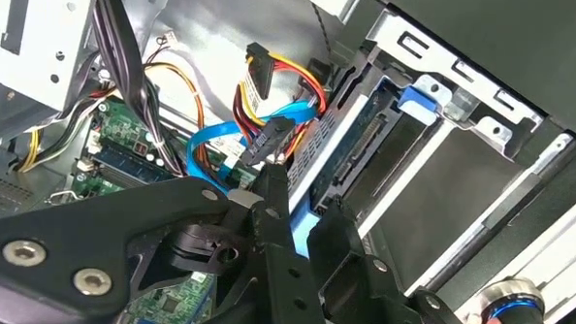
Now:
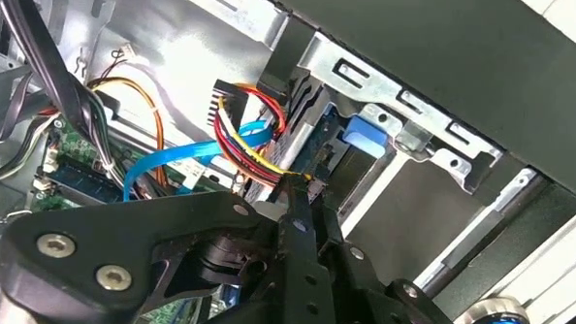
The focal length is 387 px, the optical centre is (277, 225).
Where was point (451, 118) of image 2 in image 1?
[499, 86]
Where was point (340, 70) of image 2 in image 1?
[404, 42]
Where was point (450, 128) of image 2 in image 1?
[497, 95]
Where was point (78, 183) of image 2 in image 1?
[121, 164]
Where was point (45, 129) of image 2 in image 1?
[90, 112]
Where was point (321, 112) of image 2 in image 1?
[375, 84]
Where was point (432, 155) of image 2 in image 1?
[474, 124]
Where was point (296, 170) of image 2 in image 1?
[346, 141]
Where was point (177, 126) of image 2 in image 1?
[211, 108]
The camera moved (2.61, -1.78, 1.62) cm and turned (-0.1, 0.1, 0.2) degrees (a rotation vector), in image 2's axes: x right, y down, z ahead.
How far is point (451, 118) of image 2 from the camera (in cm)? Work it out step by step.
Same point in image 1: (499, 86)
Lens distortion: small
With the camera's turn undone = (499, 86) rotated by (0.1, -0.1, -0.2) degrees = (498, 85)
Shift in x = 498 - 451 = 47 px
Pixels from centre = 498 - 277 = 221 px
Depth = (focal length · move right - pixels from centre · move ahead) / shift = (387 · 2.61 - 221 · 1.62) / 47 = (1010.07 - 358.02) / 47 = 652.05 / 47 = 13.9 cm
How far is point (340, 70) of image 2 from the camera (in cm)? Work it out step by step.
Same point in image 1: (404, 42)
Lens distortion: small
With the camera's turn undone = (404, 42) rotated by (0.1, -0.1, -0.2) degrees = (403, 41)
Shift in x = 403 - 340 = 63 px
Pixels from centre = 403 - 277 = 126 px
Depth = (focal length · move right - pixels from centre · move ahead) / shift = (387 · 2.61 - 126 · 1.62) / 63 = (1010.07 - 204.12) / 63 = 805.95 / 63 = 12.8 cm
